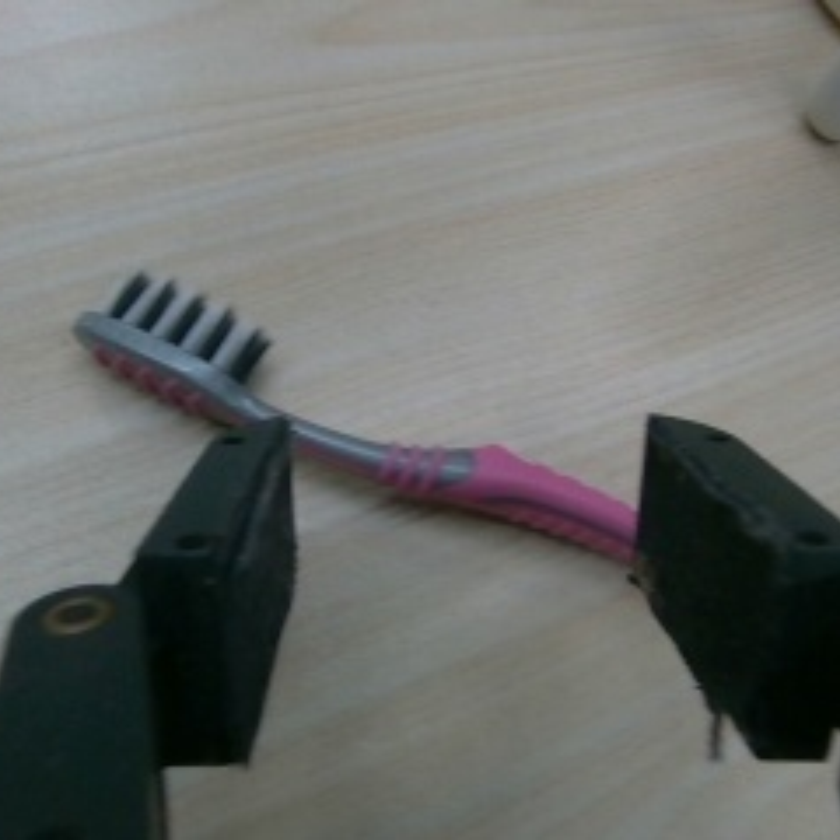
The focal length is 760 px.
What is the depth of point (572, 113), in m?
0.17
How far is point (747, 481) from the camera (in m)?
0.08
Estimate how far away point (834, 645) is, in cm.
7.2
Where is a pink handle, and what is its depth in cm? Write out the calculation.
Pixel: (509, 488)
Endpoints: (504, 516), (522, 460)
Size in the image = sqrt((522 - 504)^2 + (516 - 460)^2) = 59 px
Physical size: about 1.0 cm
Distance from the camera = focal length * physical size / size in the image = 760 * 1.0 / 59 = 12.9 cm
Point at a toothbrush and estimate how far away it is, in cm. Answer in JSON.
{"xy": [166, 337], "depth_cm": 13.3}
